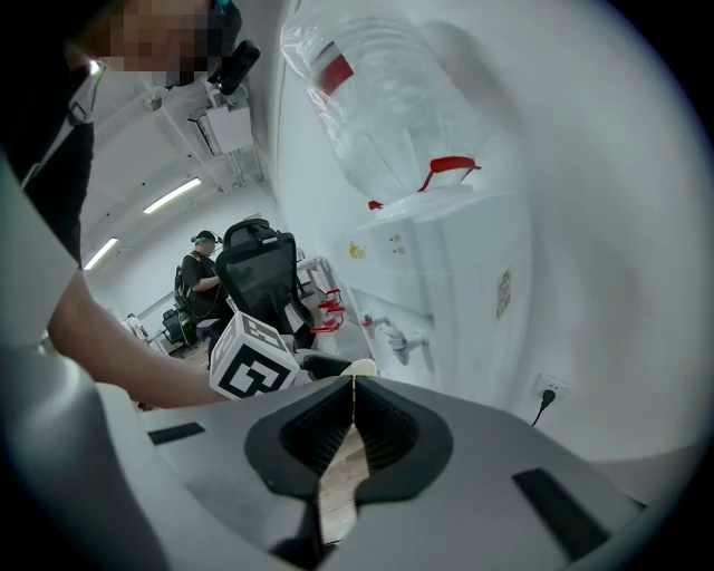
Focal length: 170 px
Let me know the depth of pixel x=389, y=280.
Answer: Estimated at 20.1 centimeters.
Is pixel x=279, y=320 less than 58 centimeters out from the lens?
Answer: nope
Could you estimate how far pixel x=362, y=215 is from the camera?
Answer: Approximately 74.6 centimeters.
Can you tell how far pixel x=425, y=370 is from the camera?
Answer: 28.2 centimeters, roughly.
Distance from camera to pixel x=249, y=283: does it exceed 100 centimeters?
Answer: nope
